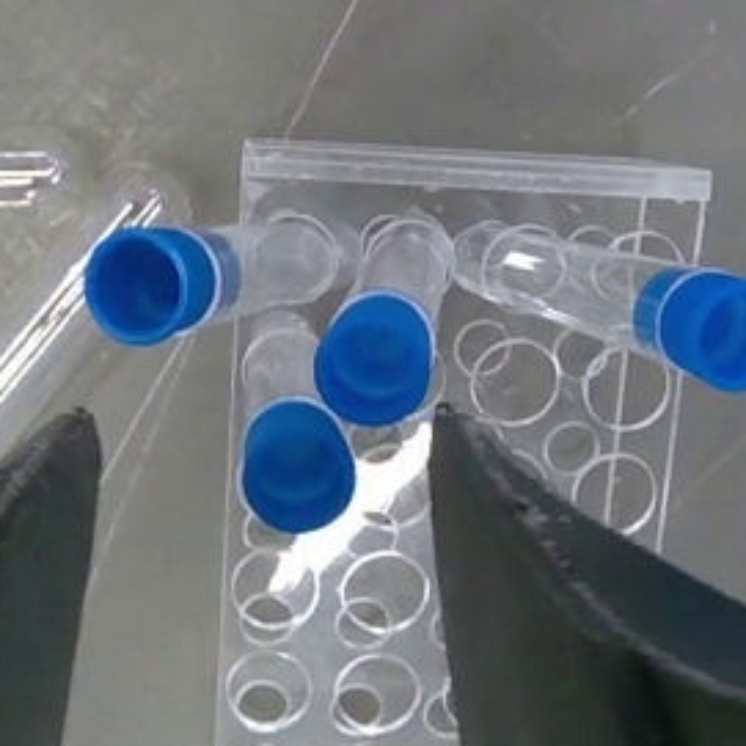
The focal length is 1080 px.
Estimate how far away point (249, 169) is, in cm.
20.1
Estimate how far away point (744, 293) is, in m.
0.115
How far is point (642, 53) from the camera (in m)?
0.201
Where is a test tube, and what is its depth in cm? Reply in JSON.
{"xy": [375, 356], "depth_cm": 11.7}
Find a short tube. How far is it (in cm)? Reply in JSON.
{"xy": [295, 480], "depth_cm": 11.9}
